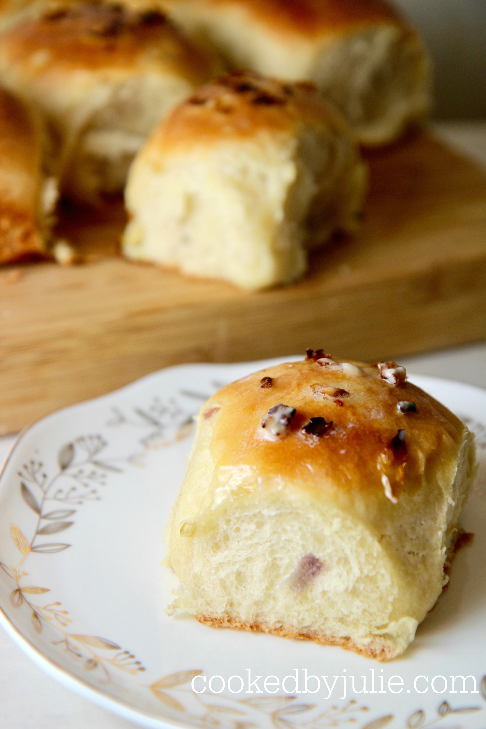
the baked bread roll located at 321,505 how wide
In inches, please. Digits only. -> 2.7
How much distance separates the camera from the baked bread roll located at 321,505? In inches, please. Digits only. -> 9.4
